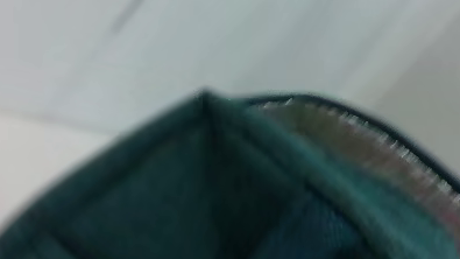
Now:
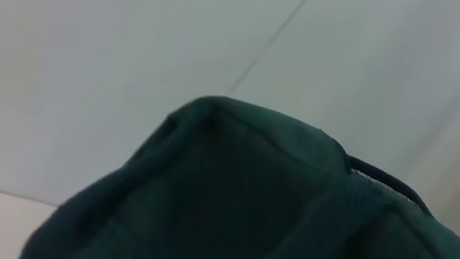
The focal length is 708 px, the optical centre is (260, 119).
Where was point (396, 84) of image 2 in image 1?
out of view
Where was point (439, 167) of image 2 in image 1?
[387, 53]
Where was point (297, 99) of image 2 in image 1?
out of view
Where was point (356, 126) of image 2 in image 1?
[307, 9]
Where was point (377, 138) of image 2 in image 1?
[328, 22]
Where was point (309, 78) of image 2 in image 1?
out of view
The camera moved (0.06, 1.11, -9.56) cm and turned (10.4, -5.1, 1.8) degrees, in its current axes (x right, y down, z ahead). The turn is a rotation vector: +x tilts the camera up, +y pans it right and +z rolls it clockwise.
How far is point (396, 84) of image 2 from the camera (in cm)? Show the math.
Match in image 1: out of view, so can't triangulate
Depth by eye ≈ 94.6 cm
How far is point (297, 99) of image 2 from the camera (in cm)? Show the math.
Match in image 1: out of view, so can't triangulate
Depth by eye ≈ 78.4 cm
